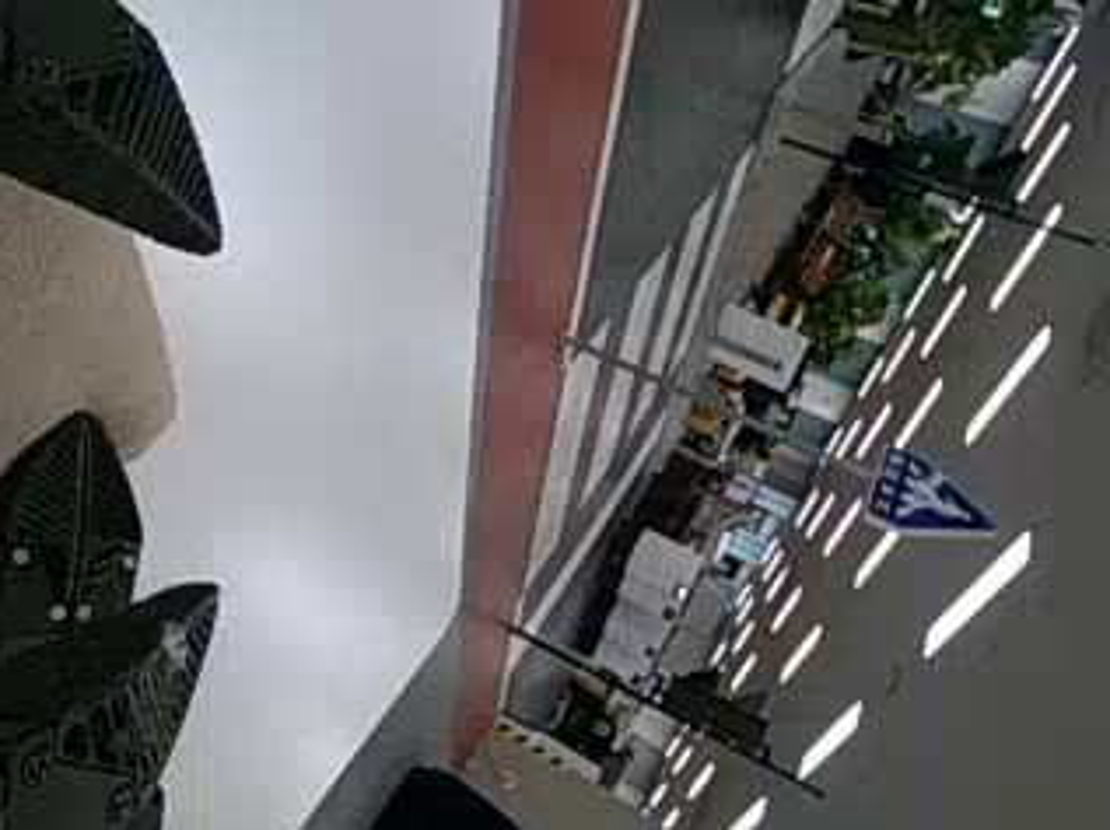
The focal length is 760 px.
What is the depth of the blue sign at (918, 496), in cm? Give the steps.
True span ≈ 49.0 cm
Opposite edges: (875, 479), (991, 527)
Span in the image = √((991 - 875)² + (527 - 479)²) = 126 px
Distance from the camera = focal length × true span / span in the image = 760 × 49.0 / 126 = 295.6 cm
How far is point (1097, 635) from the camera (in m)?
3.536
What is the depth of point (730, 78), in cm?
438.8
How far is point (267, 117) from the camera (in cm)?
32.3
